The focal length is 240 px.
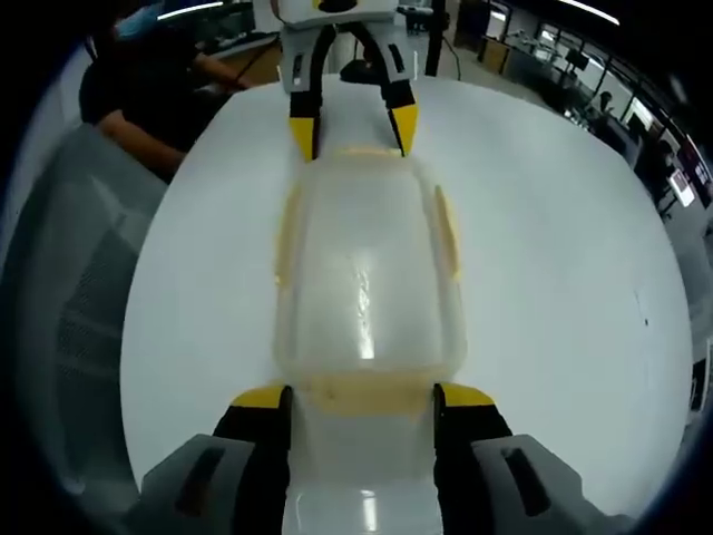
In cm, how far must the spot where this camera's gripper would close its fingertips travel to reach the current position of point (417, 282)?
5.9

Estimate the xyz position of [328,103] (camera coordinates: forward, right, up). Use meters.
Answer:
(0.250, -0.041, 0.225)

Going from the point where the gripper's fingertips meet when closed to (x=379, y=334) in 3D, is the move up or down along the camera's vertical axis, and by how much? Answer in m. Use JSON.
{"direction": "up", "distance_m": 0.021}

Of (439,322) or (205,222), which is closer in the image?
(439,322)

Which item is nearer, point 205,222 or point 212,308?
point 212,308

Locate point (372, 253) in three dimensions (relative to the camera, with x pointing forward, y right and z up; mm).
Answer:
(152, 9, 13)

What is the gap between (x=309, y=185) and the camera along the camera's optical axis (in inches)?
7.11

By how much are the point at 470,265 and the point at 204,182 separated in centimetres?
25.6

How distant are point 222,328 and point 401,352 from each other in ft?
0.374

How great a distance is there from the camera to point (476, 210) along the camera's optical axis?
0.562ft

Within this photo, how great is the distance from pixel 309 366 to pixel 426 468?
0.094 meters

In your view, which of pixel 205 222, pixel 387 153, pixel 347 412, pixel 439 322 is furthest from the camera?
pixel 387 153

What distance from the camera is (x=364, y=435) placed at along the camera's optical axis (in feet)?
0.356

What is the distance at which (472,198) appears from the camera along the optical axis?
176 mm

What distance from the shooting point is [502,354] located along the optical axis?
12.5 centimetres

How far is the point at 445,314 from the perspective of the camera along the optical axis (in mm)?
136

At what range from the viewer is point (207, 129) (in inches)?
9.66

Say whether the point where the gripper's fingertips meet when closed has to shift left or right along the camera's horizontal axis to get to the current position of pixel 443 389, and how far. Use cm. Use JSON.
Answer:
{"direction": "right", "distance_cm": 2.9}

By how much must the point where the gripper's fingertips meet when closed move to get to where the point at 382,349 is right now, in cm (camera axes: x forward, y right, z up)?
(0.0, 0.2, 1.3)

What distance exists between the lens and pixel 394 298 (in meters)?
0.140

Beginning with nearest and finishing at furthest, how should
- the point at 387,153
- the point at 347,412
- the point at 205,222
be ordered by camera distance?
the point at 347,412 < the point at 205,222 < the point at 387,153

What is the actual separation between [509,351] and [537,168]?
0.750 ft

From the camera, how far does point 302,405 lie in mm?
115

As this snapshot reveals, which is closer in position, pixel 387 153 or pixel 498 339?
pixel 498 339

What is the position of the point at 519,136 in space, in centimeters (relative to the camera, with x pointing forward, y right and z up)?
(23.6, 22.9, 19.6)

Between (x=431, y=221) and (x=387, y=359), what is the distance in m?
0.102

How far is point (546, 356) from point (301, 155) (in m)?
0.266
